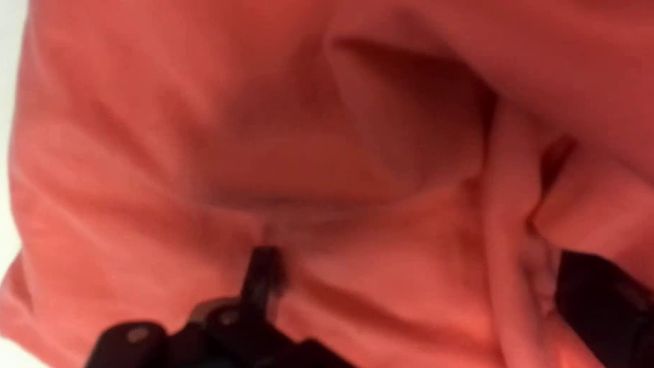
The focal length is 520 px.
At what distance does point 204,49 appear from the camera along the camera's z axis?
128 millimetres

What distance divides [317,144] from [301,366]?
5.9 centimetres

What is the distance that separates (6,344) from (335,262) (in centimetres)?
18.8

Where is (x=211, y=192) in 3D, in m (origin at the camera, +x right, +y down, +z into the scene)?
(-0.031, 0.002, 0.140)

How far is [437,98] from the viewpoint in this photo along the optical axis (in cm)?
12.3

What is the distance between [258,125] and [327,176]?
0.072 feet

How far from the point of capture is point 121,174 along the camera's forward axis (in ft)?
0.480

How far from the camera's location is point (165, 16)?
12.7 centimetres

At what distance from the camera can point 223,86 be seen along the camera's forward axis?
130 mm

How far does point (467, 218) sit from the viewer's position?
142mm

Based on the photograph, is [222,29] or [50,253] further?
[50,253]

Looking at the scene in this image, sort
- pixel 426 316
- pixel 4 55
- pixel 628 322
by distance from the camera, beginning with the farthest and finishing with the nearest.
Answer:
pixel 4 55 > pixel 426 316 > pixel 628 322

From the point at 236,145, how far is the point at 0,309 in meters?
0.131

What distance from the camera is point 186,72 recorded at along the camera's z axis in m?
0.131

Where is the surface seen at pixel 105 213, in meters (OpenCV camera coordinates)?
(-0.066, 0.009, 0.154)

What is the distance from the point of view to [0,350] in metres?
0.245

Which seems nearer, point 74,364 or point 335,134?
point 335,134

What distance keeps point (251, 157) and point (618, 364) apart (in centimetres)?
10.5

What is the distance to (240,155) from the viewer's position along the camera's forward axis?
0.135 meters

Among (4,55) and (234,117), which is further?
(4,55)

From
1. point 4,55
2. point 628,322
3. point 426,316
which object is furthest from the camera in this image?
point 4,55

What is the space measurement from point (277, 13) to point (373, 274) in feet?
0.240

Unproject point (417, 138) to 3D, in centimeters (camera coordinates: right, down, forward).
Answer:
(2.1, -1.1, 12.4)
